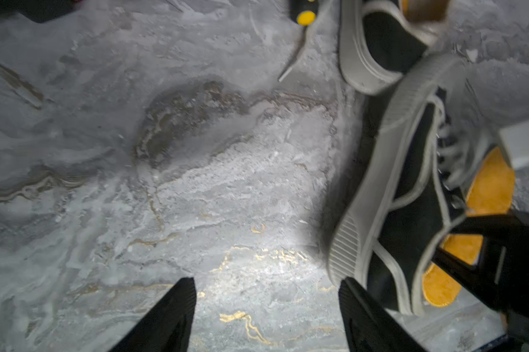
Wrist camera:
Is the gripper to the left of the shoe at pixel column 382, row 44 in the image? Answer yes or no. yes
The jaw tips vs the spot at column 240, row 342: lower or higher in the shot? higher
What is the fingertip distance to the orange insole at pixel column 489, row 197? about 14.5 inches
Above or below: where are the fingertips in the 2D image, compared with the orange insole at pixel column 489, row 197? below
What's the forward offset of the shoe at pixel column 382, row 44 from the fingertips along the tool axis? about 6.7 inches
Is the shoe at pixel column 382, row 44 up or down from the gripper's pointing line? up
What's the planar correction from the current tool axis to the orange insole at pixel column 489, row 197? right 12.2 inches, then down 2.8 inches
